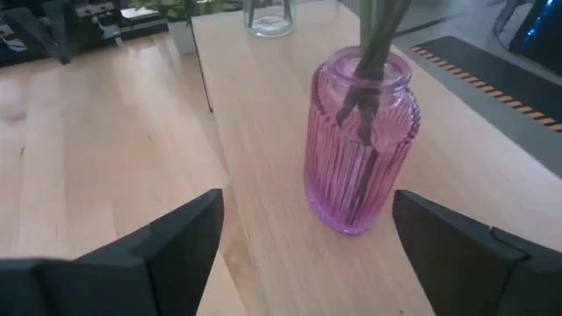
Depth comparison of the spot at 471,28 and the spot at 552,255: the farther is the spot at 471,28.
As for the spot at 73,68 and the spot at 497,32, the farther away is the spot at 497,32.
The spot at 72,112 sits 45.1 cm from the camera.
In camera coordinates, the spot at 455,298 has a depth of 7.3 cm.
